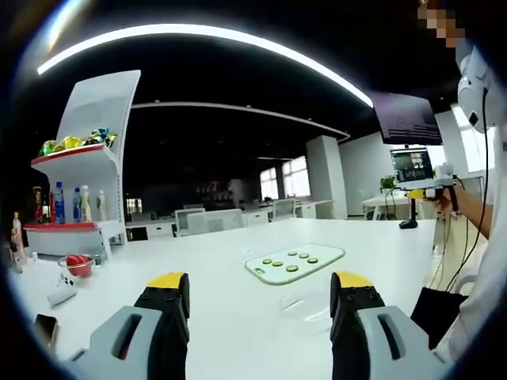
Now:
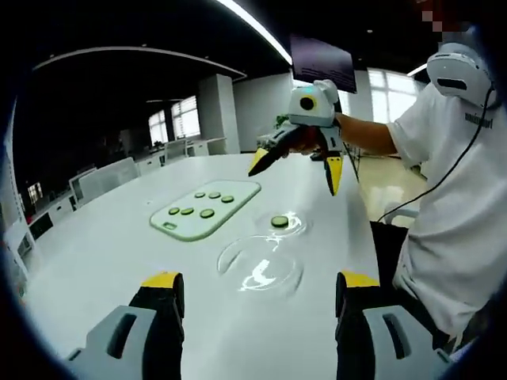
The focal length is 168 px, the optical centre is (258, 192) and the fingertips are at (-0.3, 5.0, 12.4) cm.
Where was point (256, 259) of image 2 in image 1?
[311, 307]
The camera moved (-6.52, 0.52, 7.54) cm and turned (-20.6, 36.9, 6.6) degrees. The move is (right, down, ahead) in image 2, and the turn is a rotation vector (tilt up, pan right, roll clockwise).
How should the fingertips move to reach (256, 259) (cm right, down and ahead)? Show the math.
In image 1: (311, 307)
Lens distortion: too large to triangulate
Depth ≈ 22.0 cm
Right of the camera ≈ -0.2 cm
Down from the camera ≈ 9.3 cm
From the fingertips = (right, down, depth) - fingertips = (-0.2, 9.3, 22.0) - (-0.3, 5.0, 12.4) = (0.1, 4.3, 9.6) cm
Would the fingertips close on that exact spot? no
